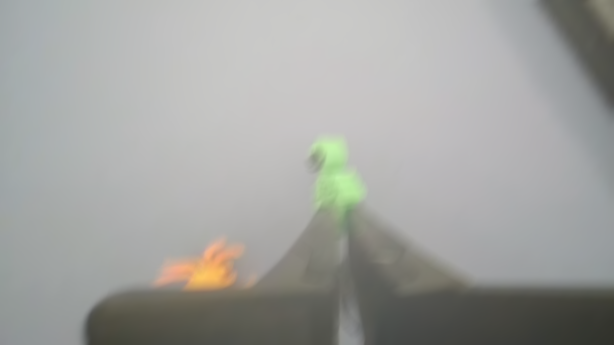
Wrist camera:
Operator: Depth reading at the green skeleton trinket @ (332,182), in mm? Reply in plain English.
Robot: About 107 mm.
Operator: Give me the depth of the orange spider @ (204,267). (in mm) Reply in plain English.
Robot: That's 124 mm.
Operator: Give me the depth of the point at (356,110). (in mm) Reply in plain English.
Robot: It's roughly 141 mm from the lens.
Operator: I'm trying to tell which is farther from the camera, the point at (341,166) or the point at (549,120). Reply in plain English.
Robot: the point at (549,120)
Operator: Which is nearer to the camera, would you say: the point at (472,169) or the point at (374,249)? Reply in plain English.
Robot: The point at (374,249) is nearer.
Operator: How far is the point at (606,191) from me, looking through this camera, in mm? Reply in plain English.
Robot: About 139 mm.
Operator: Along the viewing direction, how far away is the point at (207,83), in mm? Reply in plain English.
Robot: About 141 mm from the camera.
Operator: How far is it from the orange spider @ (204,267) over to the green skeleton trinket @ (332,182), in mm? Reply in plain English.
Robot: About 61 mm.
